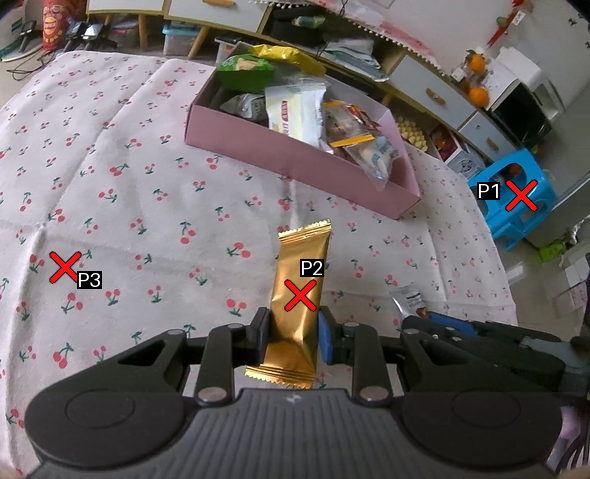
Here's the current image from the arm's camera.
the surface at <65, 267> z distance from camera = 141mm.
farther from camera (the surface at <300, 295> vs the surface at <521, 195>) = The surface at <521, 195>.
